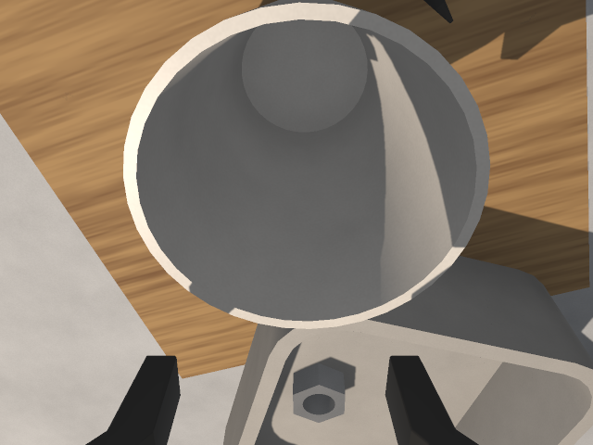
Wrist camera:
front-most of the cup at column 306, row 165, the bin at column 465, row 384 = cup
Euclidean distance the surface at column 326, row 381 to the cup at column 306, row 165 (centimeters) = 15
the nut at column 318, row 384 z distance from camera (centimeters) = 29
